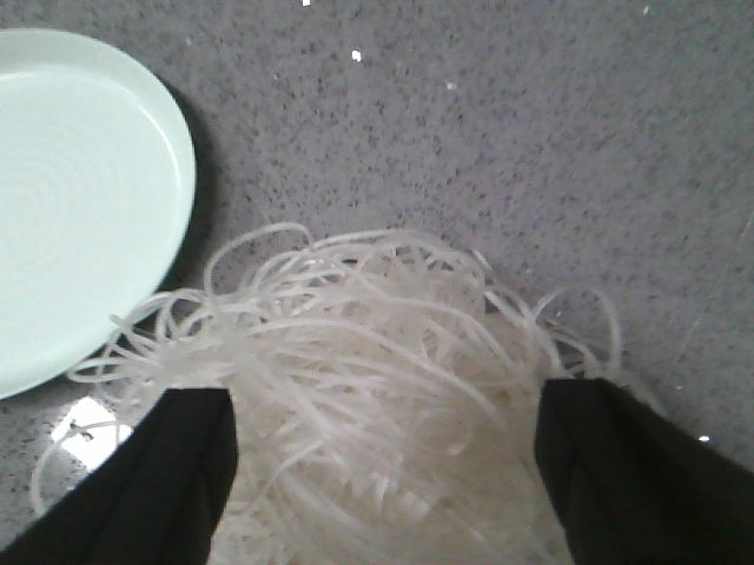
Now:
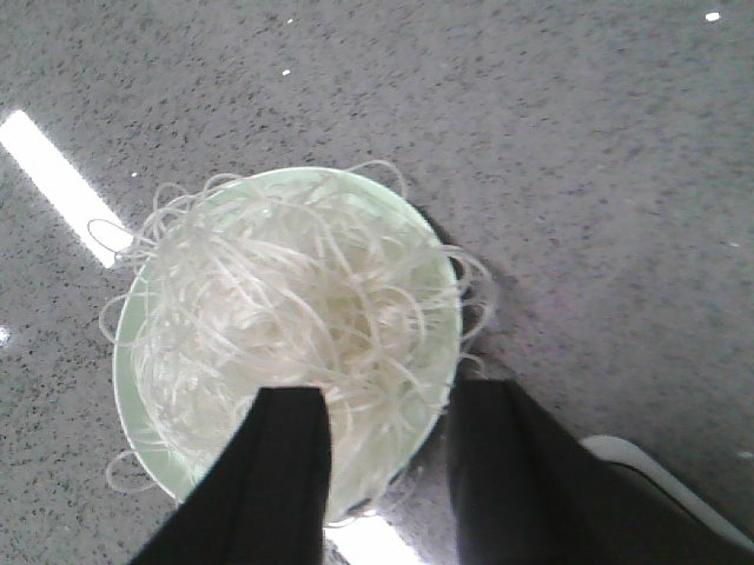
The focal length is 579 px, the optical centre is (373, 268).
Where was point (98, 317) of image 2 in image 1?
out of view
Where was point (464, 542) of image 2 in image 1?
on the gripper
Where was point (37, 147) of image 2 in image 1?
out of view
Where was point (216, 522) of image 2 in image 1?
on the gripper
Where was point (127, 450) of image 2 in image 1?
out of view
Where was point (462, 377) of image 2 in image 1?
[200, 218]
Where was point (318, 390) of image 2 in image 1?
on the gripper
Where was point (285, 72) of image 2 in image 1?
out of view
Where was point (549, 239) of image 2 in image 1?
[282, 78]
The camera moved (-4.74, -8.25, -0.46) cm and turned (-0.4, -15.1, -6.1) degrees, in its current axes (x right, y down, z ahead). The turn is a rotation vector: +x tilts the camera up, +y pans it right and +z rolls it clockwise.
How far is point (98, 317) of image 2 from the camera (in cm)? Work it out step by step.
Match in image 1: out of view, so can't triangulate
Depth ≈ 34.4 cm
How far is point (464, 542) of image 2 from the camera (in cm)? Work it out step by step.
Match in image 1: it moves with the camera, so can't triangulate
Depth ≈ 8.8 cm
